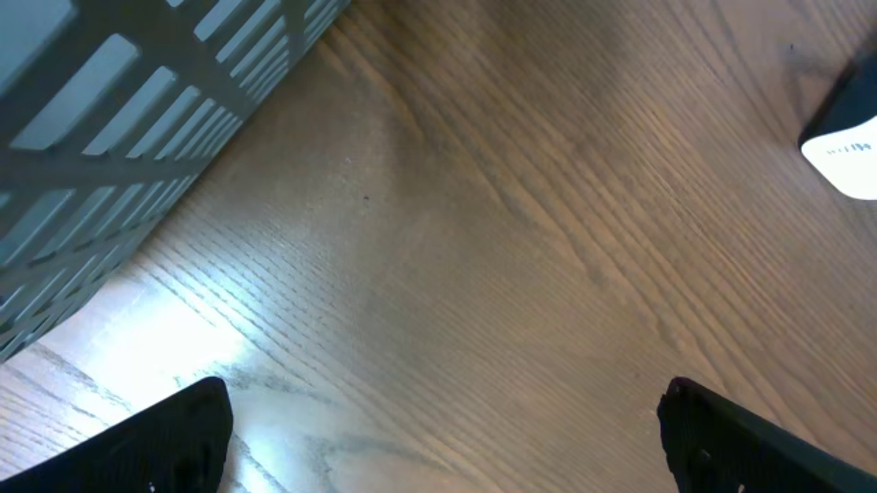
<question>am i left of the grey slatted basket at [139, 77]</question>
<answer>Nope</answer>
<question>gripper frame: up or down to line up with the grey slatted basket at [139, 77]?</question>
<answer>It's up in the gripper's frame.</answer>
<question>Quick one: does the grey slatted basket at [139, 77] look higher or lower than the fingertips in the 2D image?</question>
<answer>The grey slatted basket at [139, 77] is higher in the 2D image.</answer>
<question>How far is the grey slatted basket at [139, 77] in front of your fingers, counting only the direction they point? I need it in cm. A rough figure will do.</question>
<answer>Around 5 cm forward.</answer>
